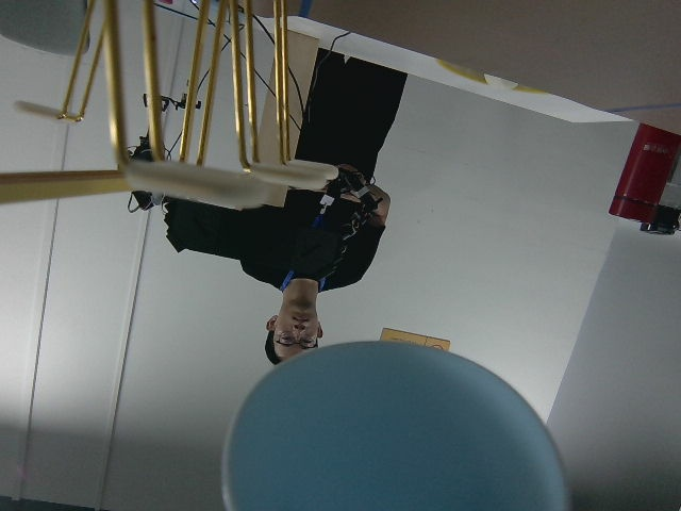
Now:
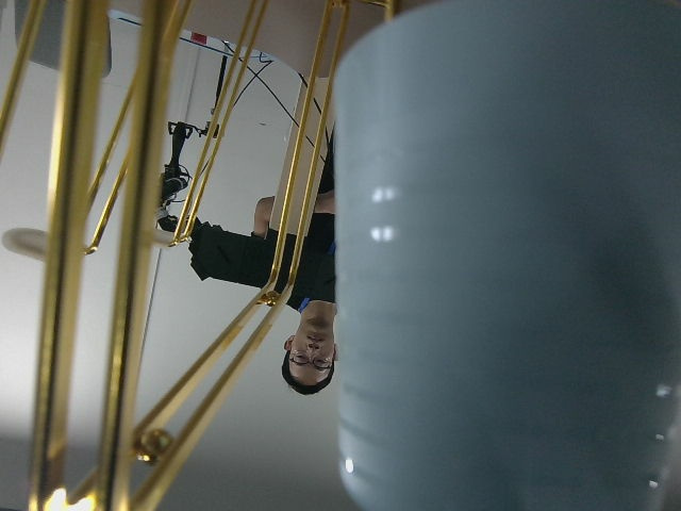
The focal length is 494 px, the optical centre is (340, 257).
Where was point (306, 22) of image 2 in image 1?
out of view
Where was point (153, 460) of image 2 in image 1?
out of view
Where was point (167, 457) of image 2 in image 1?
out of view
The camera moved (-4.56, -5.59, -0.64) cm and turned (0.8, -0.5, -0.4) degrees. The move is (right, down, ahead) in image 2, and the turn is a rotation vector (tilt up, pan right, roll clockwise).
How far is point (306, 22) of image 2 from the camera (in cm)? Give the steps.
Same point in image 1: out of view, so can't triangulate
Estimated depth ≈ 38.2 cm
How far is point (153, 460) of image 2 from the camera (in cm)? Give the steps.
Same point in image 1: out of view, so can't triangulate
Estimated depth ≈ 12.4 cm
